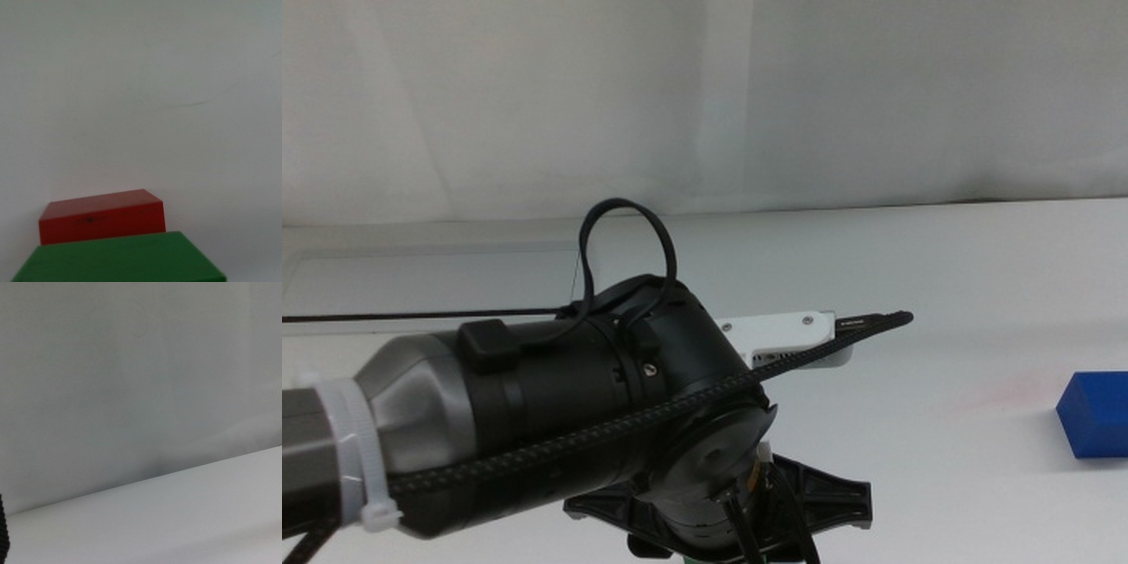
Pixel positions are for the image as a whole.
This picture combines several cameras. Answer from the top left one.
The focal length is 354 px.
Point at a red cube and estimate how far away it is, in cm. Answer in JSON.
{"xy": [101, 217], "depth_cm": 16.4}
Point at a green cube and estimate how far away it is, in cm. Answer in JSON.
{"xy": [119, 259], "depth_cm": 13.7}
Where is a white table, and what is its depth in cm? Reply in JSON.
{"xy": [222, 118], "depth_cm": 19.4}
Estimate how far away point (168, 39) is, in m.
0.19
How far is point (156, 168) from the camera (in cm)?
19.4
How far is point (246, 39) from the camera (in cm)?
19.2
